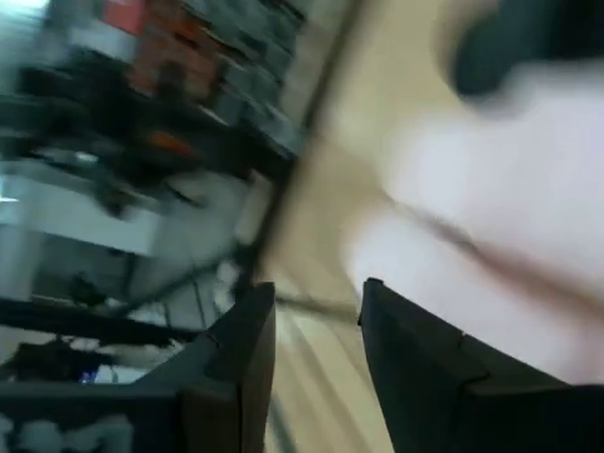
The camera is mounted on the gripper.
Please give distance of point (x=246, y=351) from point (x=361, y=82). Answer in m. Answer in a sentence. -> The distance of point (x=246, y=351) from point (x=361, y=82) is about 0.509 metres.
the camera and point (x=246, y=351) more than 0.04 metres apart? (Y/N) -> Y
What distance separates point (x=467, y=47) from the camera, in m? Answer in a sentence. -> The depth of point (x=467, y=47) is 0.262 metres.
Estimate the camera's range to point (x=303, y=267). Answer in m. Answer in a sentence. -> The camera sees point (x=303, y=267) at a depth of 0.554 metres.
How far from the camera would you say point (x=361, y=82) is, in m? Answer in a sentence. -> The camera sees point (x=361, y=82) at a depth of 0.525 metres.
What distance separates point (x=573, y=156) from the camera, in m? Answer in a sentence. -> Point (x=573, y=156) lies at roughly 0.232 metres from the camera.
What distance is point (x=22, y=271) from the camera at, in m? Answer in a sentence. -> The camera is separated from point (x=22, y=271) by 4.122 metres.
